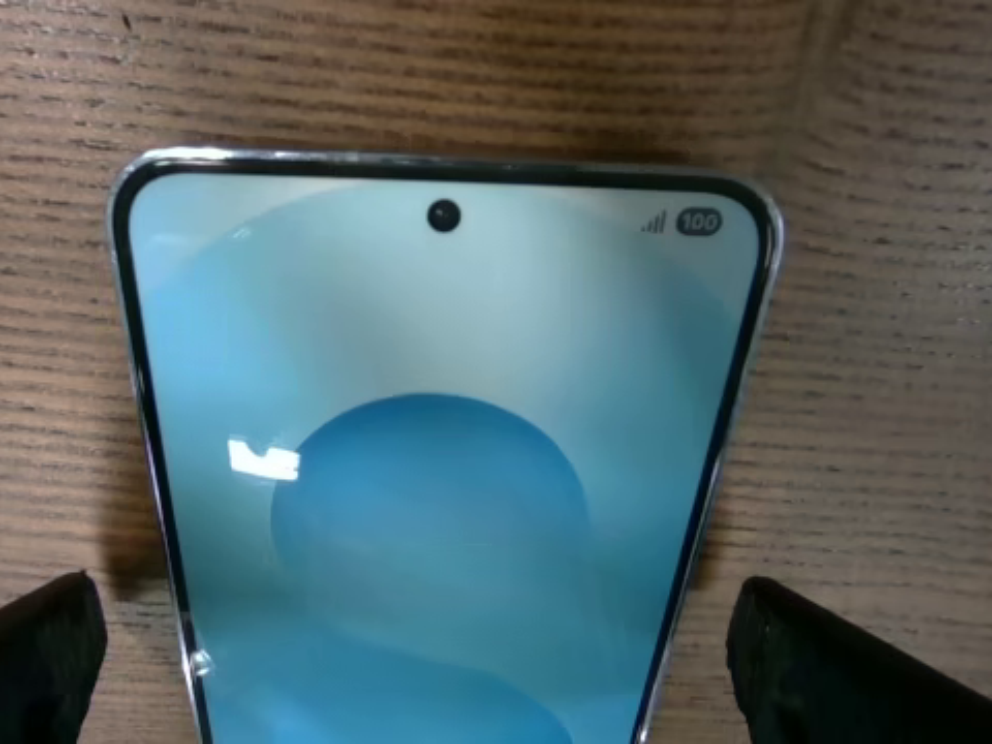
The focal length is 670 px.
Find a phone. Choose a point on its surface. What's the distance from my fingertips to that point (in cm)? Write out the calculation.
Where the fingertips would meet: pixel (420, 611), depth: about 9.5 cm
Phone: pixel (441, 337), depth: about 7.6 cm
Forward = object depth - fingertip depth = 7.6 - 9.5 = -1.9 cm
Right of the fingertips: about 0.3 cm
Down from the fingertips: about -3.8 cm
Distance = sqrt(forward^2 + right^2 + down^2) = sqrt((-1.9)^2 + 0.3^2 + (-3.8)^2) = 4.3 cm
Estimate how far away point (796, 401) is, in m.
0.089
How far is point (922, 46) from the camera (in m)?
0.070
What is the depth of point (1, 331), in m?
0.084
